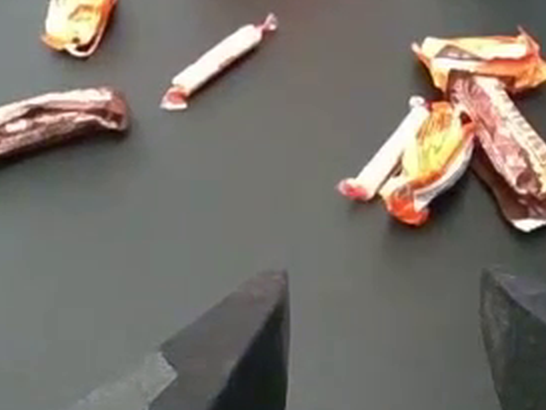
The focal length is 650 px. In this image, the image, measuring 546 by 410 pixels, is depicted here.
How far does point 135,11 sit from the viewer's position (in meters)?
0.44

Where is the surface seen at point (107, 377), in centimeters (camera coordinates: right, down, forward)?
(-7.0, 7.3, 28.2)

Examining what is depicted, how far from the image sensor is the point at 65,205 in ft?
1.12

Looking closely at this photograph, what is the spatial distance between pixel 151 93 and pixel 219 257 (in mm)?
127

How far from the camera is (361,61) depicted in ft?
1.29

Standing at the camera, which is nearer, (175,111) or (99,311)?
(99,311)

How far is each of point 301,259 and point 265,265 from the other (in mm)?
17

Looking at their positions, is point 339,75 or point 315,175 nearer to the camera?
point 315,175

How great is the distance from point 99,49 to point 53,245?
0.493ft

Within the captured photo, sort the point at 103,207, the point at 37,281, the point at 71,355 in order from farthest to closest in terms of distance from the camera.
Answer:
1. the point at 103,207
2. the point at 37,281
3. the point at 71,355

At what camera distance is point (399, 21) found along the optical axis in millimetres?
413

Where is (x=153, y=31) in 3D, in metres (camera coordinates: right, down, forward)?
(-0.077, -0.113, 0.426)

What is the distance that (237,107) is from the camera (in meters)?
0.38

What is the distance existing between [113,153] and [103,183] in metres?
0.02

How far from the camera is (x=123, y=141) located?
36.6 cm

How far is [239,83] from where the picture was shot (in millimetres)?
388

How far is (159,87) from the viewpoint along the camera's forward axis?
0.39m

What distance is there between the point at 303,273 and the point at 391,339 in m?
0.05

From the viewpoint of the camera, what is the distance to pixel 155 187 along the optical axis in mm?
344

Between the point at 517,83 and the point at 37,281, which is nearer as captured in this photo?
the point at 37,281

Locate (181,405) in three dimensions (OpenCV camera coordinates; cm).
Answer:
(-0.9, 1.9, 6.4)

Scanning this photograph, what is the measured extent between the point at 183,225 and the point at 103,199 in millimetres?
47

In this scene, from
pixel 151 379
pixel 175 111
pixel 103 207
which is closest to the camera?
pixel 151 379
